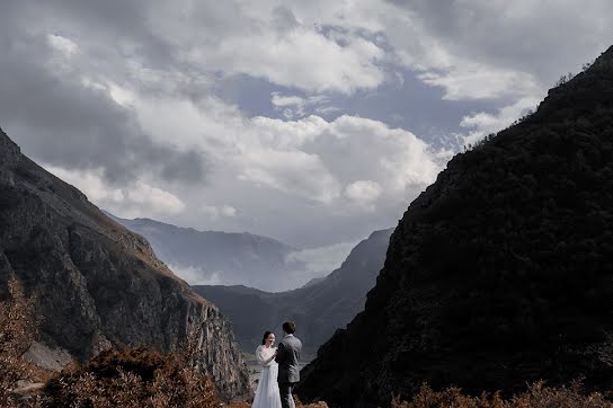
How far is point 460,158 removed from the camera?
146 ft

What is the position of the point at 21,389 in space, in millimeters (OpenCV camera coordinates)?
(-6454, 4259, 10968)

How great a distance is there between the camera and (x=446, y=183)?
42.6 meters

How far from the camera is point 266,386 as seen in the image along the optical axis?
9598 millimetres

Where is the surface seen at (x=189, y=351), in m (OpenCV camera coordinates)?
(-1.31, 1.68, 5.35)

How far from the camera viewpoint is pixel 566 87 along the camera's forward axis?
160 ft

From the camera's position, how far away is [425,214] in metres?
40.5

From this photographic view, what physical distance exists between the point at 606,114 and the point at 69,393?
45040 millimetres

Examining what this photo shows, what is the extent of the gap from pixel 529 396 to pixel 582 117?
36.8 meters

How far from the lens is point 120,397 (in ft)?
16.7

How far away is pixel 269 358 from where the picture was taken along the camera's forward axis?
969 centimetres

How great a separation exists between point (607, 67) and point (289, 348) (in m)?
52.0

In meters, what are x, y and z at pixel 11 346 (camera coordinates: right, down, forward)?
(-3.08, 1.51, 5.08)

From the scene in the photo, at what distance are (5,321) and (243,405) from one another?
889 centimetres

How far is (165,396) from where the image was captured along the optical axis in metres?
4.35

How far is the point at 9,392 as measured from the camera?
197 inches
